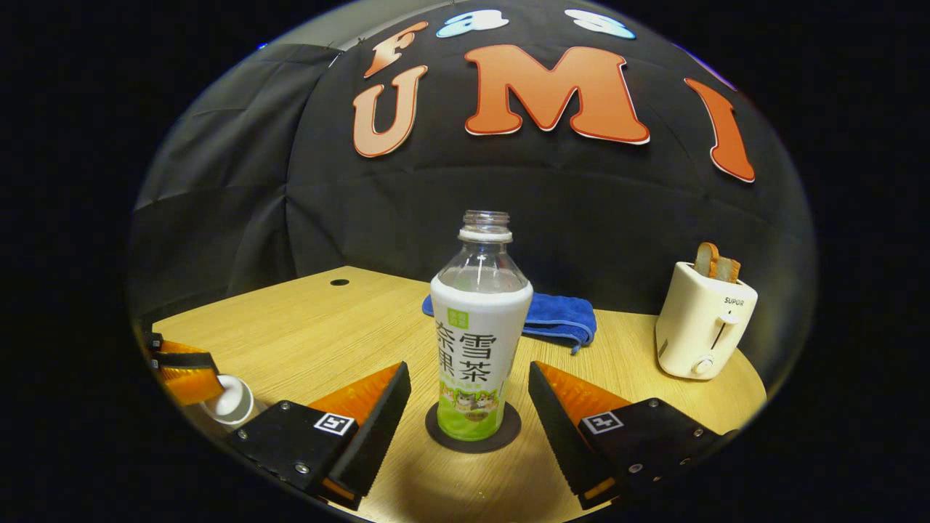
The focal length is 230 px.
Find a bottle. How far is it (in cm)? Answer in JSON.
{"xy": [480, 341], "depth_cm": 11.5}
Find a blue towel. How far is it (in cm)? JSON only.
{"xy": [560, 316], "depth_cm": 34.9}
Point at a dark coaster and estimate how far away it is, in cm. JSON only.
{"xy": [508, 429], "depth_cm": 17.6}
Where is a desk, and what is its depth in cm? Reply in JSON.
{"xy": [320, 319], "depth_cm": 39.6}
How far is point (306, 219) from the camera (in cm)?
73.2
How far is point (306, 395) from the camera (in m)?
0.195
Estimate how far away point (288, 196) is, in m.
0.762
